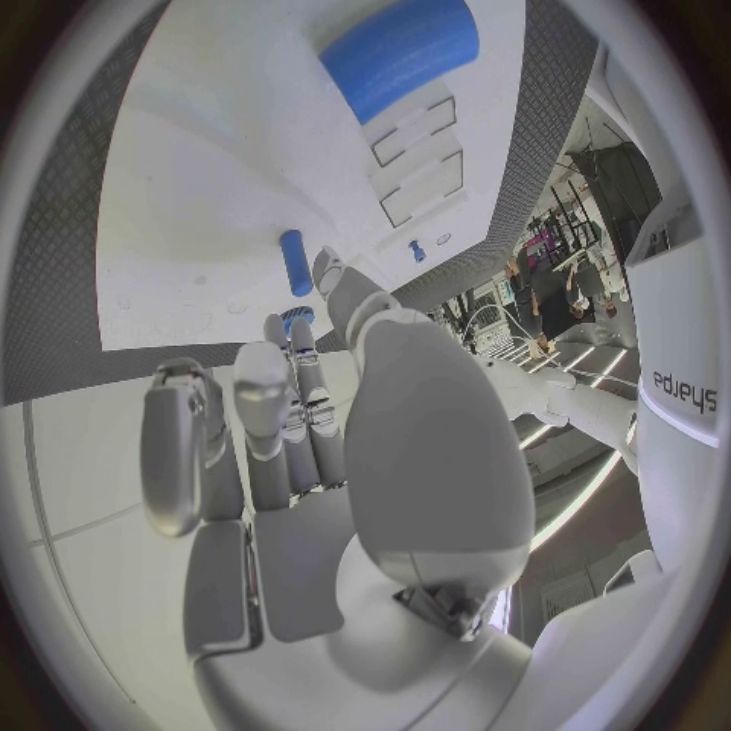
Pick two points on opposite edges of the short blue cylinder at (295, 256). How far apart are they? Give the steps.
True span ≈ 4.4 cm
Edge pixels: (289, 230), (304, 295)
Span in pixels = sqrt((304 - 289)^2 + (295 - 230)^2) = 67 px
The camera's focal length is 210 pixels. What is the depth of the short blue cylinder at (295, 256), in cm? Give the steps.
Distance from the camera = focal length * true span / span in pixels = 210 * 4.4 / 67 = 13.8 cm
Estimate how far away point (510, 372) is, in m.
0.375
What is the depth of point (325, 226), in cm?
15.8
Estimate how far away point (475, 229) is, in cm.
24.9
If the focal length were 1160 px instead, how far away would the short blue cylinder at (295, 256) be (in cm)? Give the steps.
Distance from the camera = focal length * true span / span in pixels = 1160 * 4.4 / 67 = 76.2 cm
